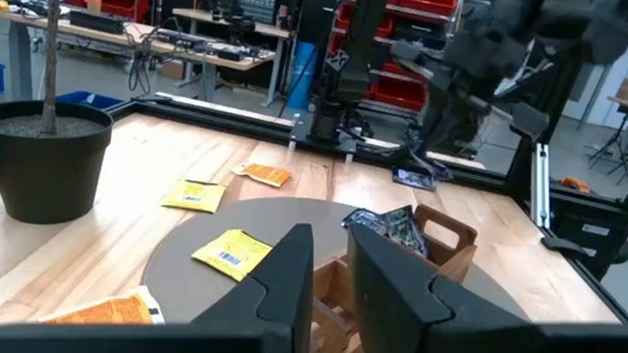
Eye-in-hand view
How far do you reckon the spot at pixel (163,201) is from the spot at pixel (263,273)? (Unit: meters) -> approximately 0.445 m
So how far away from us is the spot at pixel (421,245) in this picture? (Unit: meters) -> approximately 0.444 m
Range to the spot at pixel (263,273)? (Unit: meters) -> approximately 0.075 m
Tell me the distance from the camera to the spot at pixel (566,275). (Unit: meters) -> approximately 0.535 m
